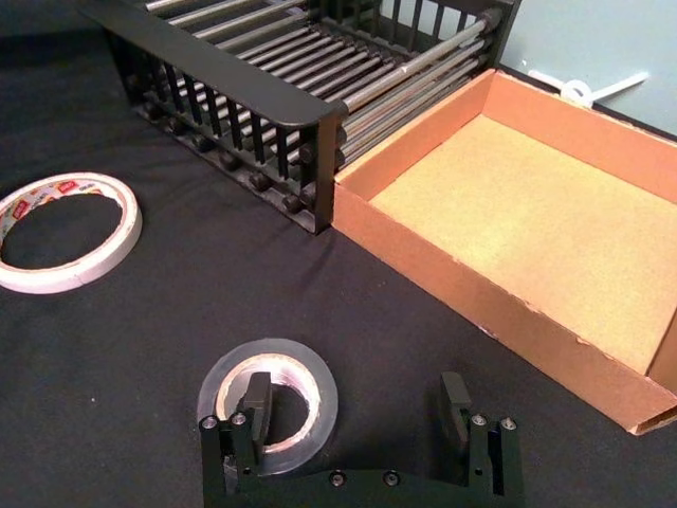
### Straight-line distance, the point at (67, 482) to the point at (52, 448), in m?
~0.018 m

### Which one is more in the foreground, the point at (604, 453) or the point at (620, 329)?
the point at (604, 453)

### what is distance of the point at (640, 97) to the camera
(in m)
~0.370 m

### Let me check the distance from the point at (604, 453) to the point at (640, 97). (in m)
~0.331 m

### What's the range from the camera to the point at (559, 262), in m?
~0.265 m

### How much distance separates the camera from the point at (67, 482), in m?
~0.174 m

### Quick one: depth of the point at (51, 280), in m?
~0.227 m

